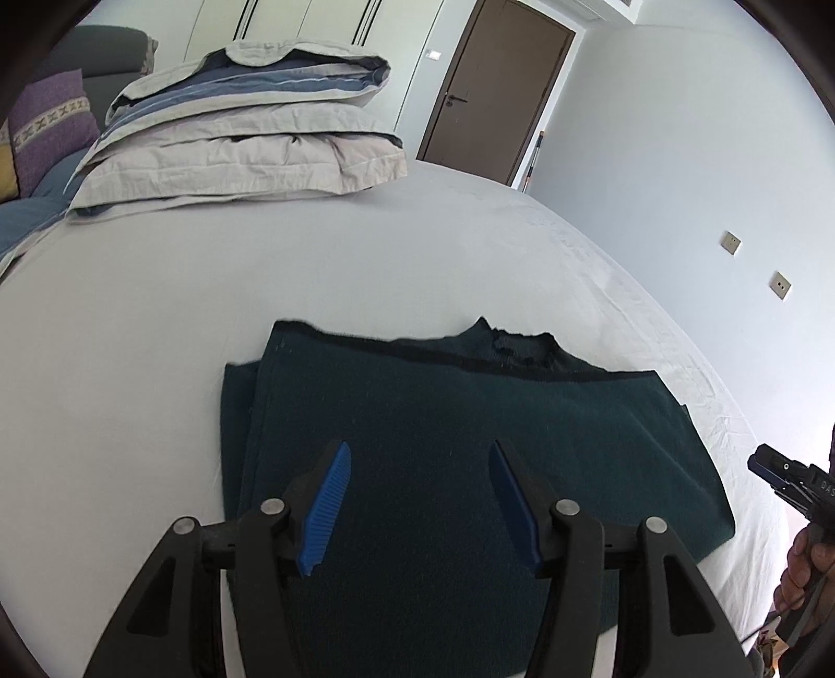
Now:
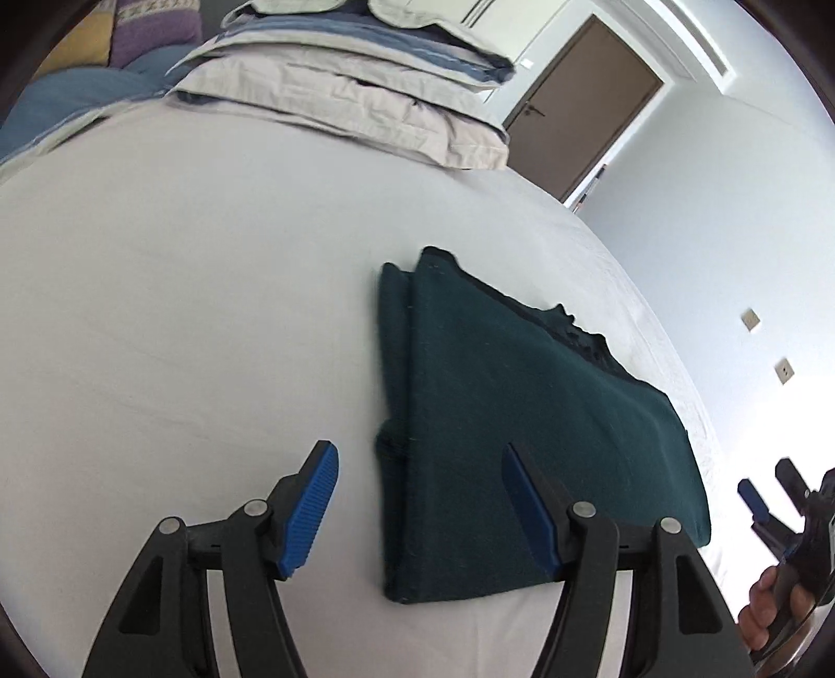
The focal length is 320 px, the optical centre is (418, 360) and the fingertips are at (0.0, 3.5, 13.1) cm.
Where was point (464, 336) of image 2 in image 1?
[322, 420]
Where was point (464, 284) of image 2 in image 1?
[326, 350]
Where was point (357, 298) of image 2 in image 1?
[207, 414]
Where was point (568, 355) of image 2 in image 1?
[495, 386]
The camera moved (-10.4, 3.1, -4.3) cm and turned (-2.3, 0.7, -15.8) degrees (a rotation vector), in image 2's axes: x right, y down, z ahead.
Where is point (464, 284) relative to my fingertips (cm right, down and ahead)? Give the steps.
In image 1: (326, 350)
Lens distortion: small
With the camera's turn undone = (326, 350) rotated by (2.3, -0.7, 15.8) degrees = (329, 312)
Parallax in x = 329 − 464 = -135 px
Pixels from centre = 329 − 418 = -89 px
Depth = (focal length × move right − pixels from centre × move ahead) ÷ parallax = (320 × (-10.4) − (-89) × (-4.3)) ÷ (-135) = (-3328 − 382.7) ÷ (-135) = -3710.7 ÷ (-135) = 27.5 cm
Right of the camera ≈ 4.1 cm
Down from the camera ≈ -6.7 cm
Offset = (right, down, depth) − fingertips = (4.1, -6.7, 27.5) − (0.0, 3.5, 13.1) = (4.1, -10.2, 14.4) cm
Between the fingers? no
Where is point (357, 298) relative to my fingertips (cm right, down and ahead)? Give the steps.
In image 1: (207, 414)
Lens distortion: too large to triangulate
Depth by eye ≈ 22.6 cm
Right of the camera ≈ -4.4 cm
Down from the camera ≈ -4.5 cm
Offset = (right, down, depth) − fingertips = (-4.4, -4.5, 22.6) − (0.0, 3.5, 13.1) = (-4.4, -8.0, 9.5) cm
Between the fingers? no
